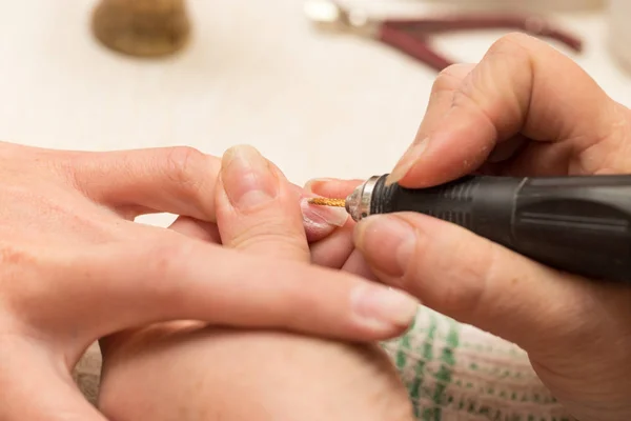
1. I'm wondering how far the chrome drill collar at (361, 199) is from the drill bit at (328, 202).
They're about 0.9 inches apart.
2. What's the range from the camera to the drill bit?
It's roughly 12.7 inches from the lens.
